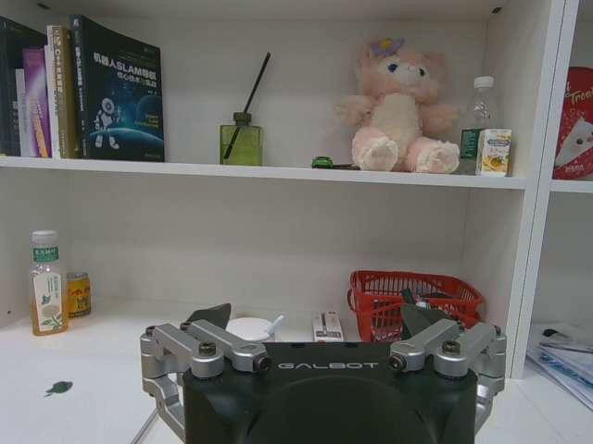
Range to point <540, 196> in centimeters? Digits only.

56.0

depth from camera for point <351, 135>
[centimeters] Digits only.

77.0

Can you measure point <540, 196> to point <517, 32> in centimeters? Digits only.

28.6

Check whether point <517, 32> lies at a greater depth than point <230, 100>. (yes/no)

No.

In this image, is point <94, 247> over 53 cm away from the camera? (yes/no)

Yes.

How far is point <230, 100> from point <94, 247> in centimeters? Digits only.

48.6

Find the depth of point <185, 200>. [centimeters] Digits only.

84.4

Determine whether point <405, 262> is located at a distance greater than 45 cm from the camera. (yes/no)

Yes.

